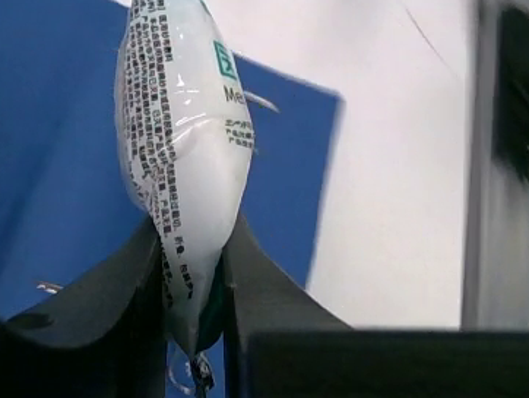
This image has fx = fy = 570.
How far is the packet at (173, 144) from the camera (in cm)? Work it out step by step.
Physical size ≈ 3.1 cm
Endpoints: (119, 157), (251, 127)
Apparent size = √((251 − 119)² + (157 − 127)²) = 135 px
Distance from the camera = focal length × physical size ÷ apparent size = 570 × 3.1 ÷ 135 = 13.1 cm
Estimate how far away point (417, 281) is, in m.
0.44
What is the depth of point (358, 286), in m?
0.42
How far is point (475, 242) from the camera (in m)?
0.48
